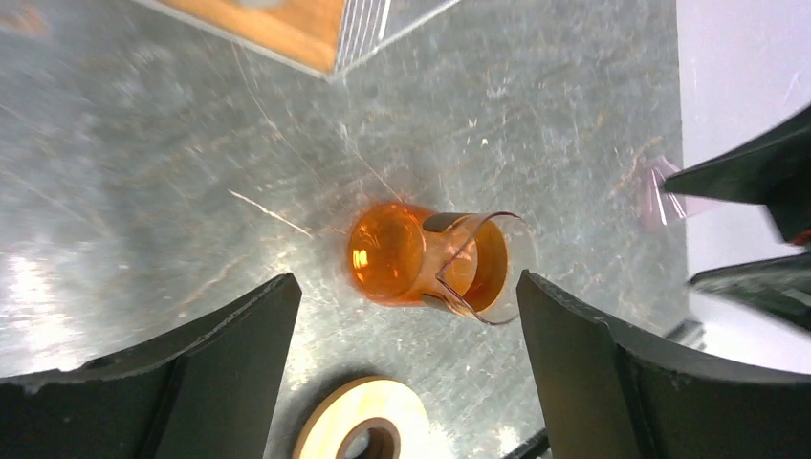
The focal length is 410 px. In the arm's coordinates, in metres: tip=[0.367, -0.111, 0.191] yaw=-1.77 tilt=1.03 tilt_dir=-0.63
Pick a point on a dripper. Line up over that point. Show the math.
Dripper: at (338, 423)
Spot straight below the gripper: (263, 258)
Gap right in the picture ≈ 0.050 m
Gap up in the picture ≈ -0.125 m
Picture right, in the arm's axes = (cos(yaw), sin(yaw)) = (cos(-1.77), sin(-1.77)) = (-0.198, -0.980)
Picture up, in the arm's axes = (-sin(yaw), cos(yaw)) = (0.980, -0.198)
Move = gap right × picture right + gap up × picture up = 0.050 × (-0.198, -0.980) + (-0.125) × (0.980, -0.198) = (-0.132, -0.024) m
Target = tip + move = (0.367, -0.111) + (-0.132, -0.024) = (0.235, -0.135) m
Length of the move = √((-0.132)² + (-0.024)²) = 0.134 m
Lined up before moving (within 0.02 m)? 0.134 ≥ 0.02, so no
